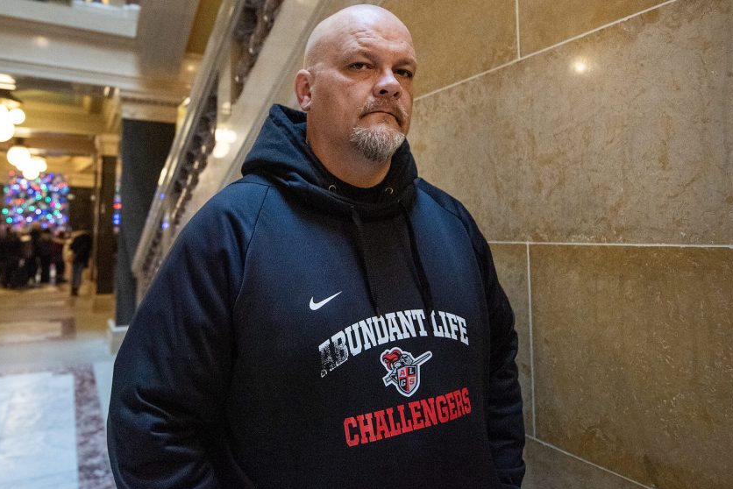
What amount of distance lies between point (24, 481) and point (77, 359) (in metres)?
3.03

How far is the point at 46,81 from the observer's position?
5.51 meters

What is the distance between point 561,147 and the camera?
1308 mm

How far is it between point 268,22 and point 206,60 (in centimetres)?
67

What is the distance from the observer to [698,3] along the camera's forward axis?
1.03 meters

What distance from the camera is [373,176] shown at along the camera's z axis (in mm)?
1147

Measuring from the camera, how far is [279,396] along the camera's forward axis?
925mm

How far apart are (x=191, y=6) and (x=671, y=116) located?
5085mm

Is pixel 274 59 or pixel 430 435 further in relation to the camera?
pixel 274 59

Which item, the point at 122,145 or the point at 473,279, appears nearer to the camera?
the point at 473,279

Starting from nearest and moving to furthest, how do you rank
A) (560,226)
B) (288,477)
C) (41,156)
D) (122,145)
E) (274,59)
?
(288,477) < (560,226) < (274,59) < (122,145) < (41,156)

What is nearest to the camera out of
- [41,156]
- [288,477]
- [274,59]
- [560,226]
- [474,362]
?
[288,477]

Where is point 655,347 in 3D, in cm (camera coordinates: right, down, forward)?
(66, 23, 110)

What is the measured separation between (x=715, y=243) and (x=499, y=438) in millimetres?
667

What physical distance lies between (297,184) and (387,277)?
0.28m

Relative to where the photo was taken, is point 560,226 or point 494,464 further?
point 560,226

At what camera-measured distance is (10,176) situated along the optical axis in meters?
17.5

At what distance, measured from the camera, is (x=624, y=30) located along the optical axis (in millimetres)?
1168

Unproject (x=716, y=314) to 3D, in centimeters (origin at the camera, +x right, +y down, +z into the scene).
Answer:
(72, 14, 99)

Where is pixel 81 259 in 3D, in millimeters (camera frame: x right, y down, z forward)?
(-6509, 353, 11213)

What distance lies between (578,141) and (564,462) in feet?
2.83

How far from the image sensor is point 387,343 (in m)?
0.99

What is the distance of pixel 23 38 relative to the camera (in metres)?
5.26
